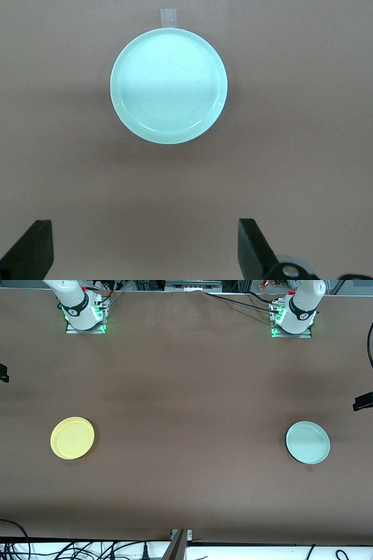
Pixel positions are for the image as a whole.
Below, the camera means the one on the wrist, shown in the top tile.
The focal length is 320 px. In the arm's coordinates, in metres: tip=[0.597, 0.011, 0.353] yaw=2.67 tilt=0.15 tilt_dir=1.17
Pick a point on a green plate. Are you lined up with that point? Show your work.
Green plate: pixel (169, 86)
Going straight down, the gripper lands at: (155, 92)
Gap right in the picture ≈ 0.023 m
Gap up in the picture ≈ 0.008 m
Picture right, in the arm's axes = (cos(yaw), sin(yaw)) = (cos(2.67), sin(2.67)) = (-0.891, 0.454)
Picture up, in the arm's axes = (-sin(yaw), cos(yaw)) = (-0.454, -0.891)
Move = gap right × picture right + gap up × picture up = 0.023 × (-0.891, 0.454) + 0.008 × (-0.454, -0.891) = (-0.024, 0.003) m
Goal = tip + move = (0.597, 0.011) + (-0.024, 0.003) = (0.573, 0.014) m
Distance to move = √((-0.024)² + 0.003²) = 0.024 m
Lined up (within 0.02 m)? 0.024 ≥ 0.02, so no
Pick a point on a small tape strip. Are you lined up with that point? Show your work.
Small tape strip: pixel (168, 16)
Going straight down, the gripper lands at: (155, 92)
Gap right in the picture ≈ 0.023 m
Gap up in the picture ≈ 0.117 m
Picture right, in the arm's axes = (cos(yaw), sin(yaw)) = (cos(2.67), sin(2.67)) = (-0.891, 0.454)
Picture up, in the arm's axes = (-sin(yaw), cos(yaw)) = (-0.454, -0.891)
Move = gap right × picture right + gap up × picture up = 0.023 × (-0.891, 0.454) + 0.117 × (-0.454, -0.891) = (-0.074, -0.094) m
Goal = tip + move = (0.597, 0.011) + (-0.074, -0.094) = (0.523, -0.083) m
Distance to move = √((-0.074)² + (-0.094)²) = 0.120 m
Lined up (within 0.02 m)? 0.120 ≥ 0.02, so no
